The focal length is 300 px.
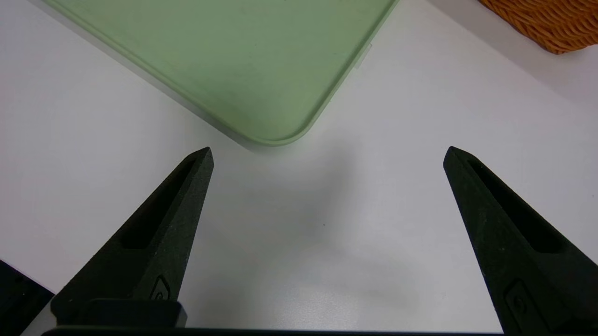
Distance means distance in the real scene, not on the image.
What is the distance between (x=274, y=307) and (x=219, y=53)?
0.618 ft

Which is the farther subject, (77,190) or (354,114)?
(354,114)

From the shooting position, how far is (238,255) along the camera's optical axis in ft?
0.660

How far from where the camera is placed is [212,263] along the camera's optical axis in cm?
19.7

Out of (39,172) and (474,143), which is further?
(474,143)

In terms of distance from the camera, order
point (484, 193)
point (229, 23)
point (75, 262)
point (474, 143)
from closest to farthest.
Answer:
point (484, 193)
point (75, 262)
point (229, 23)
point (474, 143)

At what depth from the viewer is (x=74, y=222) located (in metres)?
0.187

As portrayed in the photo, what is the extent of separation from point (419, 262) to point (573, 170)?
182mm

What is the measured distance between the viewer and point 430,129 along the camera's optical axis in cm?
25.5

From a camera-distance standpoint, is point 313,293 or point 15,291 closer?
point 313,293

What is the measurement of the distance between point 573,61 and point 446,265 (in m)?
0.265

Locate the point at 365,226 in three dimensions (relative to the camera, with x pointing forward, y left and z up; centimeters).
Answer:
(22.3, -4.7, -4.2)

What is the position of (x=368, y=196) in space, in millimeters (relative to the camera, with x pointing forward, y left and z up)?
(229, -51, -20)

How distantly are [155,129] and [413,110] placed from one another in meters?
0.203

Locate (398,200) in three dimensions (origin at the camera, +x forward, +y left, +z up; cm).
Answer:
(23.3, -7.5, -2.3)

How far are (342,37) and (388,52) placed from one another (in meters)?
0.044

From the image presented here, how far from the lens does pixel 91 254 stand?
18.5 centimetres

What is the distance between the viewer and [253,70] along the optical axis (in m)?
0.234

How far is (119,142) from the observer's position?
20.4 centimetres

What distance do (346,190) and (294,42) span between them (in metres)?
0.128

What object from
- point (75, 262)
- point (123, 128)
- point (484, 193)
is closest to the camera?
point (484, 193)

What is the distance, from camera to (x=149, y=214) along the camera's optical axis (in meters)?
0.085

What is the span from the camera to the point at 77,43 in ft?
0.708
